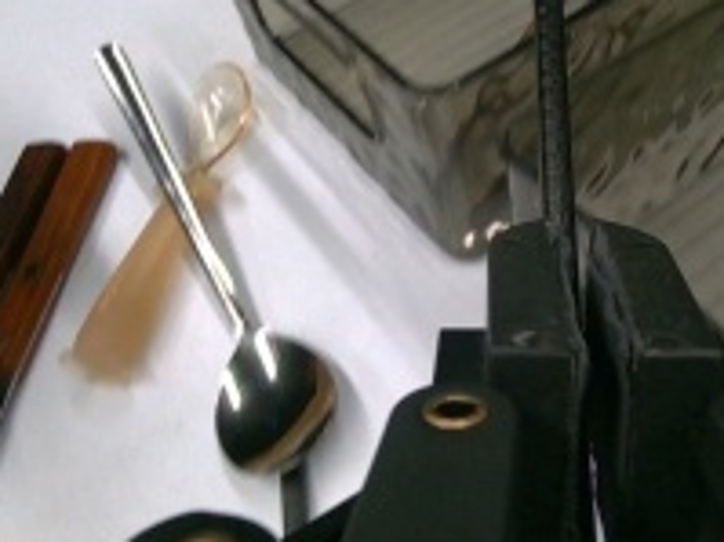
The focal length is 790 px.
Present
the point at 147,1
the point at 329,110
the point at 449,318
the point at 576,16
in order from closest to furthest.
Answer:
the point at 576,16, the point at 449,318, the point at 329,110, the point at 147,1

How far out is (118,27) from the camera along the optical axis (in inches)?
14.78

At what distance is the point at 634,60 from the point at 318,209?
13.0 centimetres

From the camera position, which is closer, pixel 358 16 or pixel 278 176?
pixel 278 176

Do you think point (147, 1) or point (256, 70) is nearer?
point (256, 70)

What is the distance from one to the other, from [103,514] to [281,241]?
100 millimetres

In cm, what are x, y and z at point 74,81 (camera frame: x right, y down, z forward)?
(-12.1, -8.2, 35.9)

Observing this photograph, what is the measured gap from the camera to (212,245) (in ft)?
0.93

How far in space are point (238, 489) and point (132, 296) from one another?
73 mm

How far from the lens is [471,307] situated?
0.25m

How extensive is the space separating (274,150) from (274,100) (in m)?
0.03

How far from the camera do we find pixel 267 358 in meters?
0.25

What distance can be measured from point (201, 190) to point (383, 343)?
0.302ft

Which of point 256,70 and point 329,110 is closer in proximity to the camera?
point 329,110

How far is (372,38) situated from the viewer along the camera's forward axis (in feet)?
1.10

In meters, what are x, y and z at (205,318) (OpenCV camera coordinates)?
(-0.050, 0.015, 0.271)

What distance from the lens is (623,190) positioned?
237 millimetres

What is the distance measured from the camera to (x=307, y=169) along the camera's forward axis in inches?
11.84

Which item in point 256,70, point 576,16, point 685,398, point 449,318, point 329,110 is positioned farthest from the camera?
point 256,70

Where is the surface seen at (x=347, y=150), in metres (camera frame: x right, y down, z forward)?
(-0.005, -0.045, 0.300)

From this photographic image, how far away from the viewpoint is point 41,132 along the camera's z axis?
343 mm

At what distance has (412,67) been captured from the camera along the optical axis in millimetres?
318

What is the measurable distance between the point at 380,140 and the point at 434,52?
9.0cm
